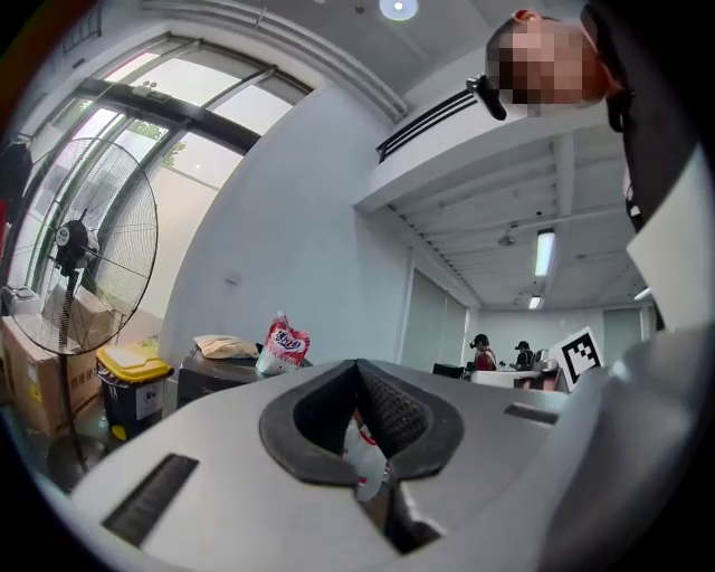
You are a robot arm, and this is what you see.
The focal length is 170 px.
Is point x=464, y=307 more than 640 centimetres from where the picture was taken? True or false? false
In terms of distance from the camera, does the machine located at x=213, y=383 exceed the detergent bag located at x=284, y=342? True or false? false
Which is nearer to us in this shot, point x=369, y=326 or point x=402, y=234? point x=369, y=326
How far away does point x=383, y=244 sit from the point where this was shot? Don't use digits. two hundred five centimetres
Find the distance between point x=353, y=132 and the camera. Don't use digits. one hundred eighty-four centimetres
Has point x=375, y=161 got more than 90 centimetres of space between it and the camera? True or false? true
